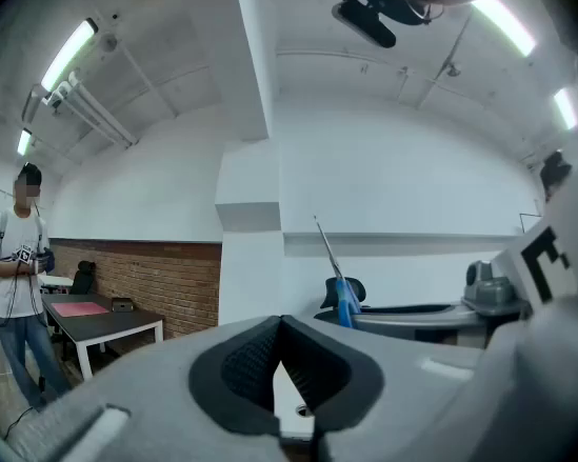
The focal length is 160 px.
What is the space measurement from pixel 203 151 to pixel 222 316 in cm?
146.9

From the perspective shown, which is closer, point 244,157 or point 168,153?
point 244,157

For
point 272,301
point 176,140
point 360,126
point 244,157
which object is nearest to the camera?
point 272,301

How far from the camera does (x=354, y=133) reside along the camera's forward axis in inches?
50.41

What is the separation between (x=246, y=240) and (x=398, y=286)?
119.5cm

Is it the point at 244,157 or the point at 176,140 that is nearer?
the point at 244,157

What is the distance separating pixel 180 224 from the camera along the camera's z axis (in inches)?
45.39

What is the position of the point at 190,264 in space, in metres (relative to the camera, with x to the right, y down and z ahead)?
(-0.851, 0.284, 1.210)

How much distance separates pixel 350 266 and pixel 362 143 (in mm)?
1052

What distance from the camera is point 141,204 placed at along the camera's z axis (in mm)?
1243

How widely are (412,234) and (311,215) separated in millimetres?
787

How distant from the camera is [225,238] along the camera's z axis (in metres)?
1.05

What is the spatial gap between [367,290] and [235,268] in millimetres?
968

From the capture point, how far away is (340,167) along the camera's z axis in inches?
46.47

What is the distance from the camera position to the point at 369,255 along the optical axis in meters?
1.15

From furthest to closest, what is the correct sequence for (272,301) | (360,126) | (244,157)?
(360,126) > (244,157) > (272,301)

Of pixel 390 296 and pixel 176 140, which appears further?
pixel 176 140

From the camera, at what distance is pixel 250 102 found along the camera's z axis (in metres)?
0.80

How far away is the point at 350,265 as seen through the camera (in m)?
1.14

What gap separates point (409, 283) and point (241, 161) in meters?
1.56

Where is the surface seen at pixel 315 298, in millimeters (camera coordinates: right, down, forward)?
(194, 487, 1089)

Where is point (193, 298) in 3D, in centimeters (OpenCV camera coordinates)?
(-79.9, 56.0, 113.4)

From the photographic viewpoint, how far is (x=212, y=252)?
4.017ft
